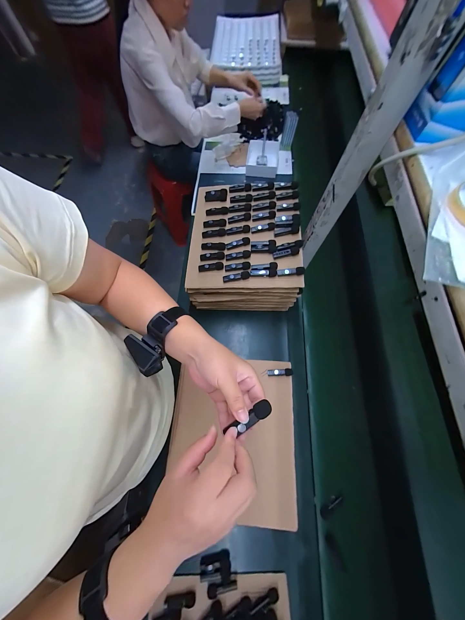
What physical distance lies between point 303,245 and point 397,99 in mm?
294

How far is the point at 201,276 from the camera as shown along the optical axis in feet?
1.799

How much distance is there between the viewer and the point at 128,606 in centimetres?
19.1

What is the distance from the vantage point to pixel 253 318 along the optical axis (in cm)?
67.4

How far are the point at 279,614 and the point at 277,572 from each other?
6.3 centimetres

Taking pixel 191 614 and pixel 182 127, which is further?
pixel 182 127

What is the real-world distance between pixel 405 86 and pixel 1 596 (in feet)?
1.991

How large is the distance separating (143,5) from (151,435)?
1.276m

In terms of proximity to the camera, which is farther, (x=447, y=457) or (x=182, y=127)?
(x=182, y=127)

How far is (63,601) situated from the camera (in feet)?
0.724

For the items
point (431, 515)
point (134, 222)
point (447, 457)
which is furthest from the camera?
point (134, 222)

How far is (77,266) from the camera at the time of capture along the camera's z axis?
9.32 inches

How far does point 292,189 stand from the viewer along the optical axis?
0.594 metres

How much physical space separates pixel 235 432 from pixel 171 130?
1140mm

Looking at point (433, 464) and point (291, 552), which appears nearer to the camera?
point (291, 552)

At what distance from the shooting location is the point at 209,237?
581 millimetres

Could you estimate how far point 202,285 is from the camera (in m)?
0.539

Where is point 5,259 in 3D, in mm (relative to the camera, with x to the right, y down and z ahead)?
(-174, -39, 161)

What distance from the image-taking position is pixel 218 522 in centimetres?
18.9

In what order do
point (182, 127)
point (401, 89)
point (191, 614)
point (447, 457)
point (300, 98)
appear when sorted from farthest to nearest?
point (300, 98), point (182, 127), point (447, 457), point (191, 614), point (401, 89)

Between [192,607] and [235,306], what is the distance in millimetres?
663

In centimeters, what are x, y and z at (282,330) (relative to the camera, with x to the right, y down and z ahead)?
(15.7, 6.5, 65.9)

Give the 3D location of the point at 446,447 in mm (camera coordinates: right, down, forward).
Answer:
(566, 362, 555)
